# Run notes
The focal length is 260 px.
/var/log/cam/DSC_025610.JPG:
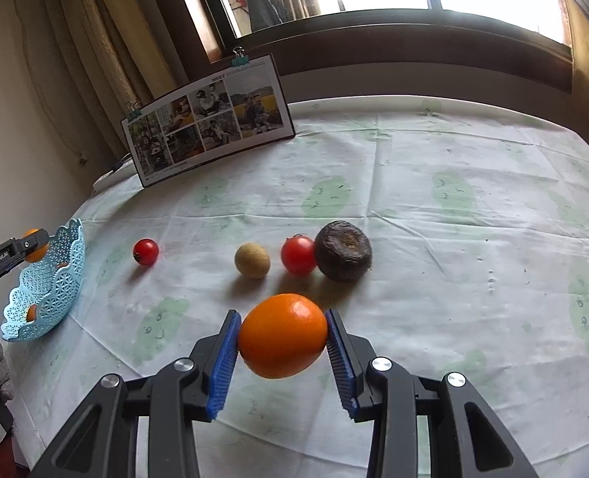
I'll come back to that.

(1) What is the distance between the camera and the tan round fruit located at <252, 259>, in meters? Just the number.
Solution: 0.179
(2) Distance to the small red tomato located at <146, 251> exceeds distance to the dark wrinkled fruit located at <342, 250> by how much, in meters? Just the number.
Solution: 0.073
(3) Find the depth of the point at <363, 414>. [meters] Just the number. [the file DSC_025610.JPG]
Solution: 0.061
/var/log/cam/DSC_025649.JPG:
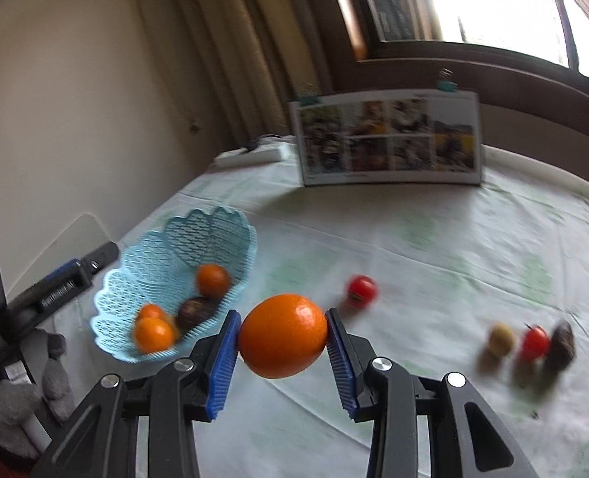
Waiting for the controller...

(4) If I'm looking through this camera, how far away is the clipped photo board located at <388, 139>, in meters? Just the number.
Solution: 0.333
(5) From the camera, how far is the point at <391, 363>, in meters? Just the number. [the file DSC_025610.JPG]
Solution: 0.074
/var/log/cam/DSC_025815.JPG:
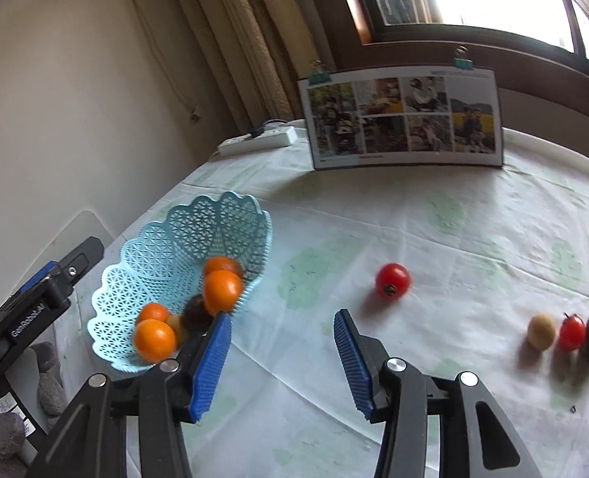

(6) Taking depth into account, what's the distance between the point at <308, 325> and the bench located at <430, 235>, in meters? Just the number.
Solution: 0.145
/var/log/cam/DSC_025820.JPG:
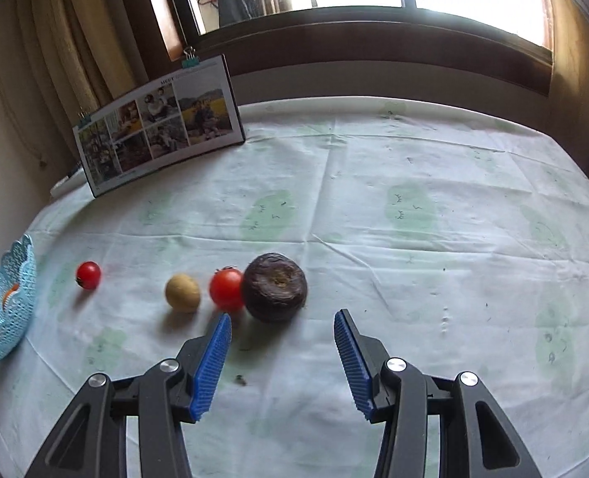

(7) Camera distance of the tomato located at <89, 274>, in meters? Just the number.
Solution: 0.186
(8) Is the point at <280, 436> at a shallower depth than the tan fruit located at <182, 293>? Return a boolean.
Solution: true
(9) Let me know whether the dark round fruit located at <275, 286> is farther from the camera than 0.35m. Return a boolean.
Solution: false
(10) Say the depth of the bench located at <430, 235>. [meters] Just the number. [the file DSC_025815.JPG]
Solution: 0.222
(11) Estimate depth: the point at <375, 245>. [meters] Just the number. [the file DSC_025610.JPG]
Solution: 0.182
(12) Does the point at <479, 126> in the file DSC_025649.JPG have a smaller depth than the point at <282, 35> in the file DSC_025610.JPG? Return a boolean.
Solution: true
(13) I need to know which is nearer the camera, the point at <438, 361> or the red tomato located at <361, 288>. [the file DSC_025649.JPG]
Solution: point at <438, 361>
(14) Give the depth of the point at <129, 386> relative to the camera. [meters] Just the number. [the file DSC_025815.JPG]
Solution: 0.062
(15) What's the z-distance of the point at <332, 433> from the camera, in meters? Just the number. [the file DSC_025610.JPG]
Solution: 0.100
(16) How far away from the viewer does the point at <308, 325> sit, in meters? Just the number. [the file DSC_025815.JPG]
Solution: 0.192
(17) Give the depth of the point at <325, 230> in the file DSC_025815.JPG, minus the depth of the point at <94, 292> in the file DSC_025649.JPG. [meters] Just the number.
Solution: -0.074
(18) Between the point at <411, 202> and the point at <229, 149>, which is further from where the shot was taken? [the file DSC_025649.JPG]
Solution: point at <229, 149>
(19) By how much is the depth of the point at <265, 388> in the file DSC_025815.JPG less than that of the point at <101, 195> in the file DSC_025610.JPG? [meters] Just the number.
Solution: 0.330
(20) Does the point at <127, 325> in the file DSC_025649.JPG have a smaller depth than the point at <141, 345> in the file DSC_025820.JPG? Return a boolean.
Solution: false
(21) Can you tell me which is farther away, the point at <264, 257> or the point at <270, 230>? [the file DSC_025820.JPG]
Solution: point at <270, 230>
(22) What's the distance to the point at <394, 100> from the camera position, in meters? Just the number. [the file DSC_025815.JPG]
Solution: 0.289
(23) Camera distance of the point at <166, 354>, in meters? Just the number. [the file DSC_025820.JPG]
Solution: 0.142
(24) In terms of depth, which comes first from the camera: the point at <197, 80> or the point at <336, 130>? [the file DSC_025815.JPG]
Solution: point at <336, 130>
